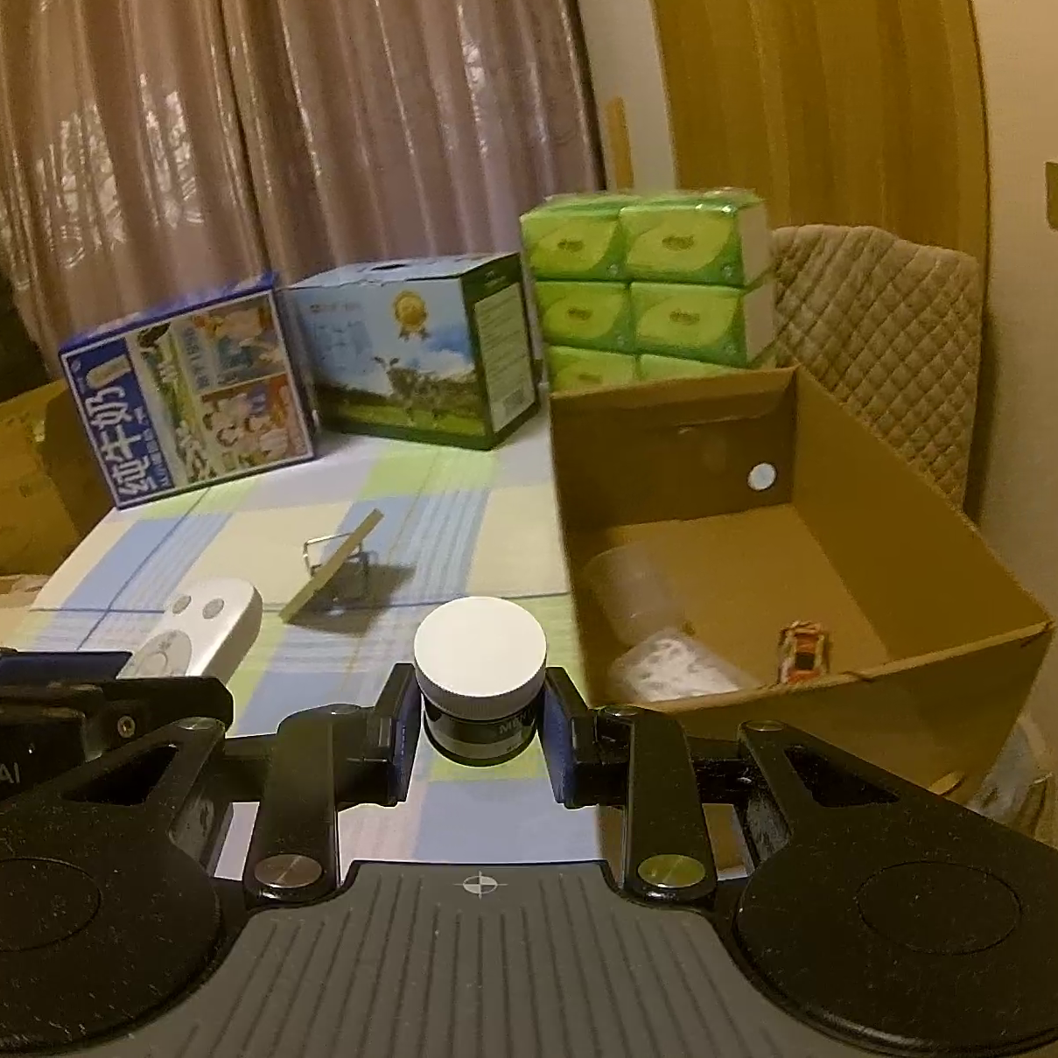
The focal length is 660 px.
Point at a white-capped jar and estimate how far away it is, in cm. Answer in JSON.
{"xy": [478, 653], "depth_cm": 12.7}
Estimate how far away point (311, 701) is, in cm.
43.4
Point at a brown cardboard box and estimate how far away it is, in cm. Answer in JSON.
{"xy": [852, 542], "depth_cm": 41.3}
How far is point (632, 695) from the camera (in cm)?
36.3
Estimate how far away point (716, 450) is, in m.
0.508
